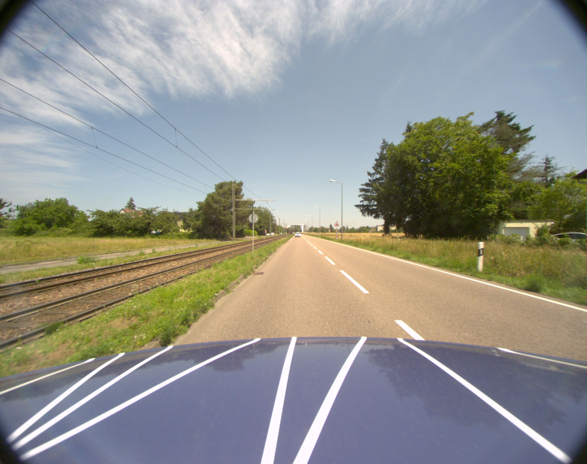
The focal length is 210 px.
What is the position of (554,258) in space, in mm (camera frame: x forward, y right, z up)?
(6253, 7867, -745)

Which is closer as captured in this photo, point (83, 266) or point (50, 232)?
point (83, 266)

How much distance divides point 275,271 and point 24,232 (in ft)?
247

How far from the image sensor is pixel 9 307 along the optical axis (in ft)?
18.1

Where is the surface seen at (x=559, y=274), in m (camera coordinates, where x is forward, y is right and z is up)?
(5.89, 7.58, -1.14)

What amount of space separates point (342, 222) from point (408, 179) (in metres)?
10.8

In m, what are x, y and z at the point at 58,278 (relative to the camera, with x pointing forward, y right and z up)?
(8.85, -10.15, -1.90)

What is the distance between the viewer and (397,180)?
3019cm

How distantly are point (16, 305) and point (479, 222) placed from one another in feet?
103

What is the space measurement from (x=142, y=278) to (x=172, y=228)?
46.4m

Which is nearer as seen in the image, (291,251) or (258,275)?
(258,275)

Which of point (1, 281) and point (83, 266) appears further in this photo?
point (83, 266)

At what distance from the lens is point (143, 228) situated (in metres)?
46.6

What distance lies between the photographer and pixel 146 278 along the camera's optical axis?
8.98 meters

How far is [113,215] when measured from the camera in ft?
163

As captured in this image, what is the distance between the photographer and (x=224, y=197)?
47253mm

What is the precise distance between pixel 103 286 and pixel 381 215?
43.9m

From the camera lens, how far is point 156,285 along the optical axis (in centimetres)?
789

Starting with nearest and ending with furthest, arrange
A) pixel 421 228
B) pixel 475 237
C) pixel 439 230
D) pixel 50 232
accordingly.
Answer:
1. pixel 475 237
2. pixel 439 230
3. pixel 421 228
4. pixel 50 232

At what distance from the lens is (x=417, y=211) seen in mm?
28368

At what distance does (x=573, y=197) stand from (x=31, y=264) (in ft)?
153

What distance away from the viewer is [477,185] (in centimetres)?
2512

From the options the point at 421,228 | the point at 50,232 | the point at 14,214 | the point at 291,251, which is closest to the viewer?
the point at 291,251
